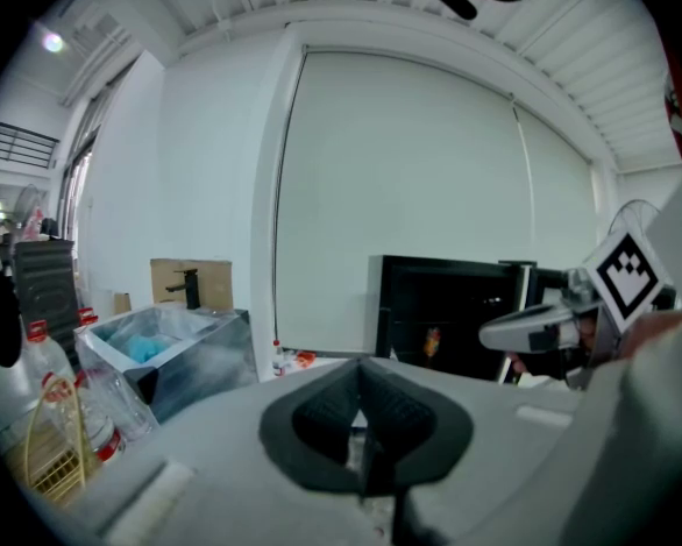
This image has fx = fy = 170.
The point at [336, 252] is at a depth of 0.885 m.
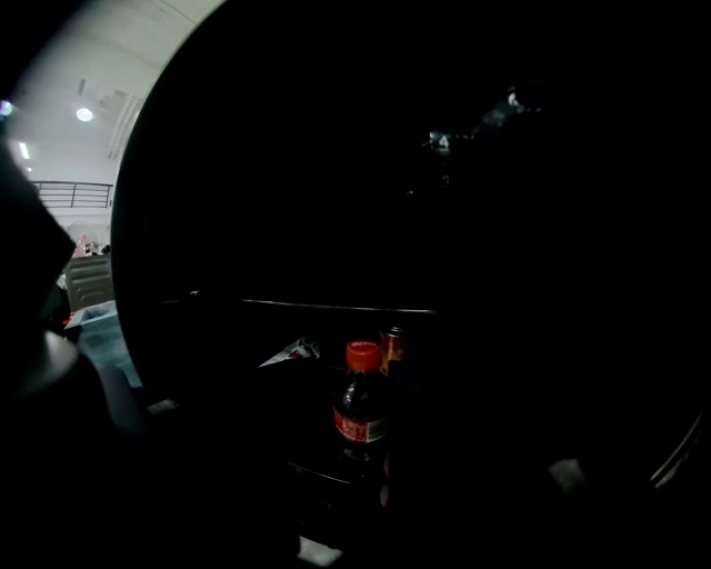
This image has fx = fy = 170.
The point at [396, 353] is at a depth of 0.262 m.
